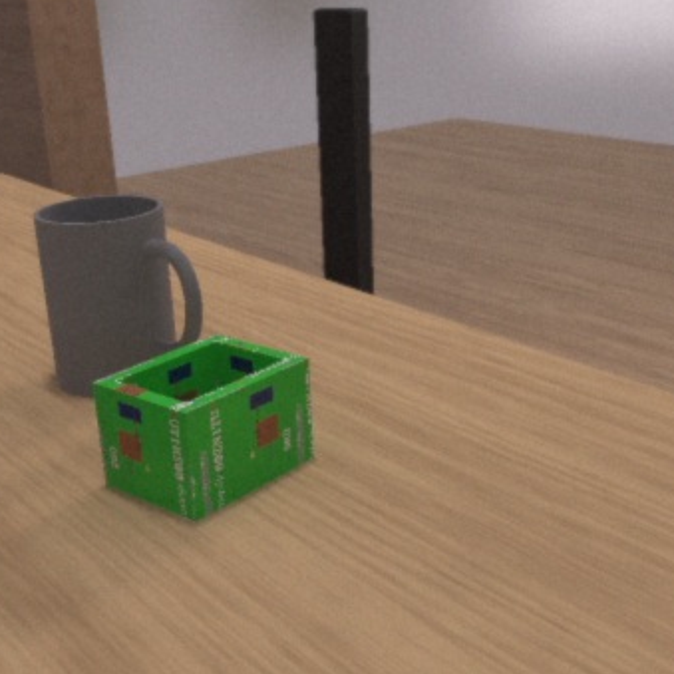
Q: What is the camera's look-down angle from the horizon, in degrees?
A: About 19 deg.
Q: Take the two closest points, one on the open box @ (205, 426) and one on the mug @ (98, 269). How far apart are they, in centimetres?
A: About 4.5 cm.
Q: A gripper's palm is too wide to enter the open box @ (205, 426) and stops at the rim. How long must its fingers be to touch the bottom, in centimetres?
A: About 4.6 cm.
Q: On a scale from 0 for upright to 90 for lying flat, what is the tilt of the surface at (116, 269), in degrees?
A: About 0 deg.
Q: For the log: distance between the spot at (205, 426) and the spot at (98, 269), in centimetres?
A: About 16.8 cm.
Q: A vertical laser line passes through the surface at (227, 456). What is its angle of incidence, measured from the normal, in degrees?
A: About 90 deg.
